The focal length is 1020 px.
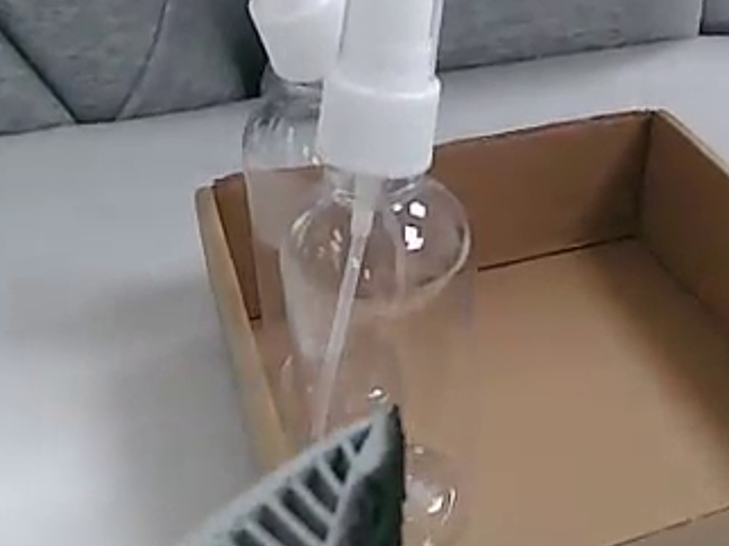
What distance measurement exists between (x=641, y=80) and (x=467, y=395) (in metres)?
0.247

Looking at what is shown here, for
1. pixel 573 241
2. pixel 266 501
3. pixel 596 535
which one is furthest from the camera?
pixel 573 241

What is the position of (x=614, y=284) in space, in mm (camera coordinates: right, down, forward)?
(94, 5, 379)

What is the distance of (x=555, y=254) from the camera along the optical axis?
398mm

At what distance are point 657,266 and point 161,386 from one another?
0.611 ft

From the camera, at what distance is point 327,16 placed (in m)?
0.251

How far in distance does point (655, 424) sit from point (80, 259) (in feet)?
0.725

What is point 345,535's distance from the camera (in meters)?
0.105

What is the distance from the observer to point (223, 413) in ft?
1.077

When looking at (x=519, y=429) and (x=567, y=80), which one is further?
(x=567, y=80)

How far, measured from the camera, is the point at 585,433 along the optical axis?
1.062 feet

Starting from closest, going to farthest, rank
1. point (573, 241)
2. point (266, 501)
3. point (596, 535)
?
1. point (266, 501)
2. point (596, 535)
3. point (573, 241)

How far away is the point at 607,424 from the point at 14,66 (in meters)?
0.319

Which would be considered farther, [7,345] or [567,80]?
[567,80]

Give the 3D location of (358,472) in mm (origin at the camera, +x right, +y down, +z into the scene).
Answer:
(0, 21, 111)

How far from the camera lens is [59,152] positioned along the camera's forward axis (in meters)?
0.462

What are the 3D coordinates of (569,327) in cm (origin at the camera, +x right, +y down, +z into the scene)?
(7.3, 2.0, 36.3)

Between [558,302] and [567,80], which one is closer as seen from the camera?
[558,302]

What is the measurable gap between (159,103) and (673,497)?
0.322 m

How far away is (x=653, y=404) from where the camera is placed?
1.082 ft

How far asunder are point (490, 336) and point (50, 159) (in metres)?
0.215

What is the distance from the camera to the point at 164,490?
1.003 feet

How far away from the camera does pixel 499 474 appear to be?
1.028 feet
